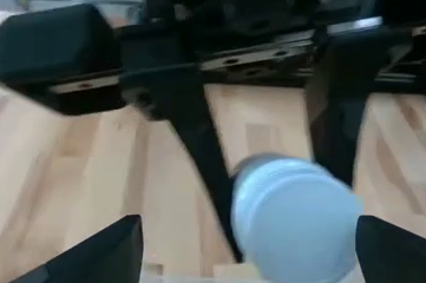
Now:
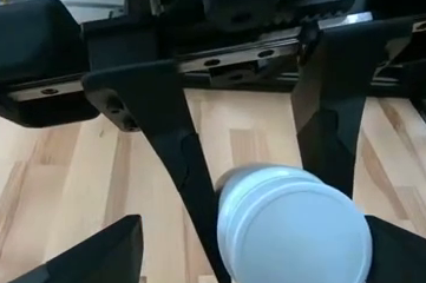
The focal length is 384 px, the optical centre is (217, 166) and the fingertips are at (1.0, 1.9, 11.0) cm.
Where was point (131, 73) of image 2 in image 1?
[161, 74]
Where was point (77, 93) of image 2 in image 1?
[108, 87]
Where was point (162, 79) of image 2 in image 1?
[187, 80]
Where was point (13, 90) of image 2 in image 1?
[55, 83]
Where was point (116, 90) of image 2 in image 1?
[147, 88]
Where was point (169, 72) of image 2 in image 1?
[193, 72]
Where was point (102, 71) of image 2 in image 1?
[136, 72]
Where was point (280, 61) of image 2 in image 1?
[294, 60]
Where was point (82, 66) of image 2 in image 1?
[115, 65]
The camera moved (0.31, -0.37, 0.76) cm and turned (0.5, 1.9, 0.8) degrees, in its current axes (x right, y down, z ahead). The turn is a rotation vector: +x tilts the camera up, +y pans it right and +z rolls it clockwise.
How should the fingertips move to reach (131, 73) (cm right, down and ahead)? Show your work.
Match in image 1: (161, 74)
Lens distortion: small
Corrected for the turn = (161, 74) rotated by (-0.5, -1.9, -0.8) degrees = (147, 78)
Shift in x = 147 - 131 = 16 px
Pixels from centre = 147 - 217 = -70 px
Depth = (focal length * move right - pixels from centre * move ahead) / shift = (384 * 0.31 - (-70) * 0.76) / 16 = (119.04 - (-53.2)) / 16 = 172.24 / 16 = 10.8 cm
Right of the camera = (x - centre x) * depth / focal length = (131 - 217) * 10.8 / 384 = -2.4 cm
Down from the camera = (y - centre y) * depth / focal length = (73 - 166) * 10.8 / 384 = -2.6 cm
Offset = (right, down, depth) - fingertips = (-2.4, -2.6, 10.8) - (1.0, 1.9, 11.0) = (-3.4, -4.5, -0.2) cm
Between the fingers? no
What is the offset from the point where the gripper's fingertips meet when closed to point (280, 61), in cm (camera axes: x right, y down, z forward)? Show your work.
Match in image 1: (294, 60)
Lens distortion: small
Corrected for the turn = (294, 60) rotated by (-0.5, -1.9, -0.8) degrees = (279, 63)
Shift in y = 63 - 61 = 2 px, too small to triangulate
Depth ~ 14.4 cm
Right of the camera = (x - centre x) * depth / focal length = (280 - 217) * 14.4 / 384 = 2.4 cm
Down from the camera = (y - centre y) * depth / focal length = (61 - 166) * 14.4 / 384 = -3.9 cm
Offset = (right, down, depth) - fingertips = (2.4, -3.9, 14.4) - (1.0, 1.9, 11.0) = (1.4, -5.8, 3.4) cm
Between the fingers? no
